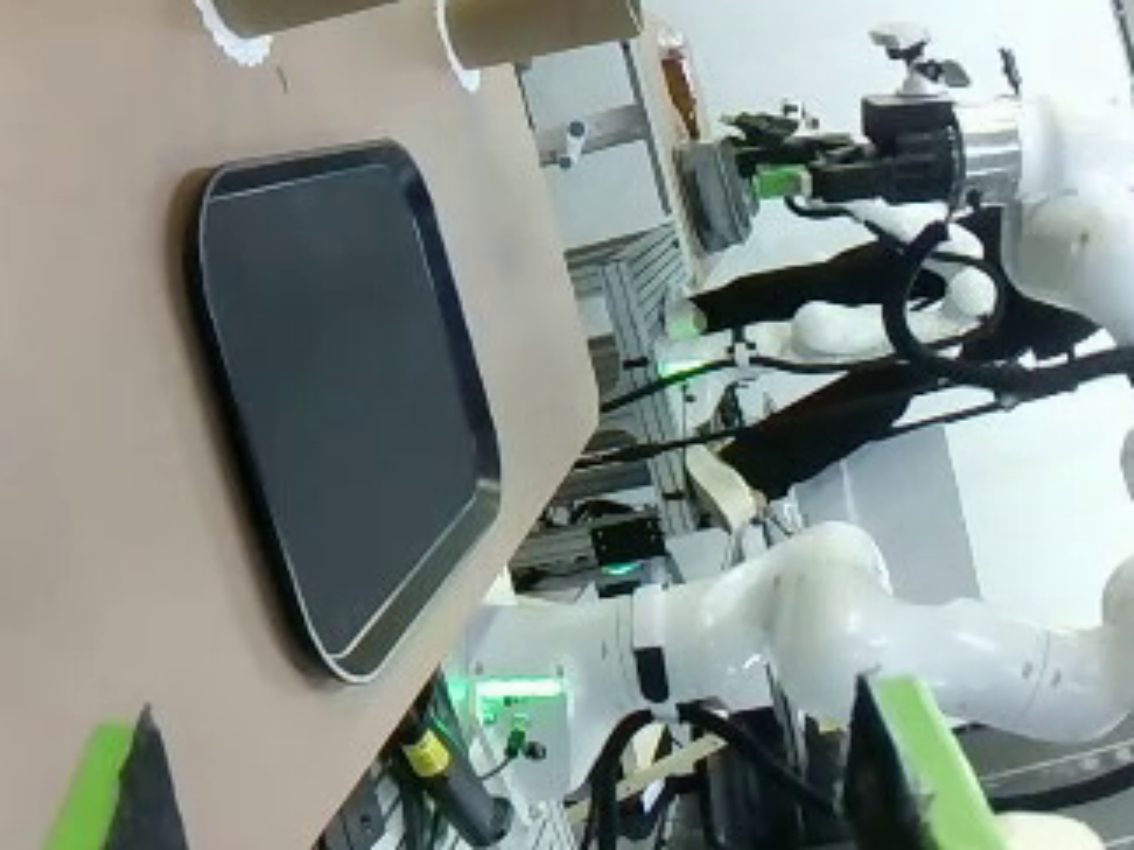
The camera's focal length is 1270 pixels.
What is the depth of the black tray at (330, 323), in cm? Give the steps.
True size ≈ 26.1 cm
Edge pixels: (285, 158), (414, 616)
Size in the image = √((414 - 285)² + (616 - 158)²) = 476 px
Depth = focal length · true size / size in the image = 1270 · 26.1 / 476 = 69.6 cm
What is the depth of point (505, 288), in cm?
108.1
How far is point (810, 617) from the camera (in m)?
1.019
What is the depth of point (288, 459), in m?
0.603
